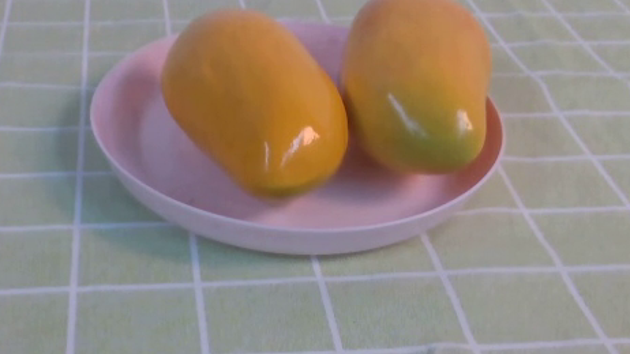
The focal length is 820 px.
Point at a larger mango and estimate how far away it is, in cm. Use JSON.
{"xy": [247, 93], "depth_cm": 33.0}
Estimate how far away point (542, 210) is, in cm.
35.8
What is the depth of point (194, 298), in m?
0.314
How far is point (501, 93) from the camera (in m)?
0.437
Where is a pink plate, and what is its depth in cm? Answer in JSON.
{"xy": [371, 207], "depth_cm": 35.5}
